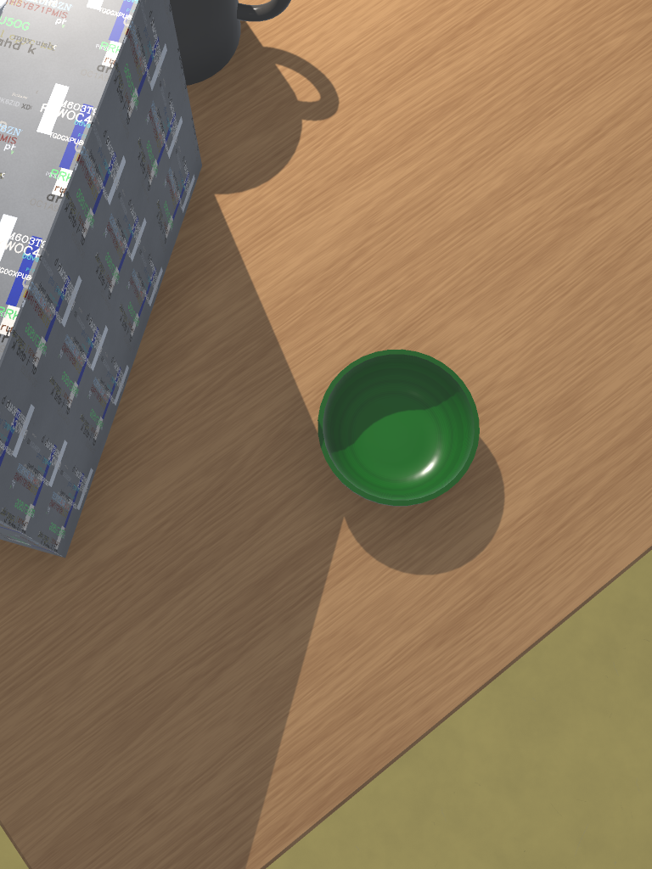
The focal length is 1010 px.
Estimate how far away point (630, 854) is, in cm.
118.4
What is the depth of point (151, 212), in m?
0.56
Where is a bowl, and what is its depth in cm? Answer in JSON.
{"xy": [398, 427], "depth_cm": 60.4}
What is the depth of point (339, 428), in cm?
59.7
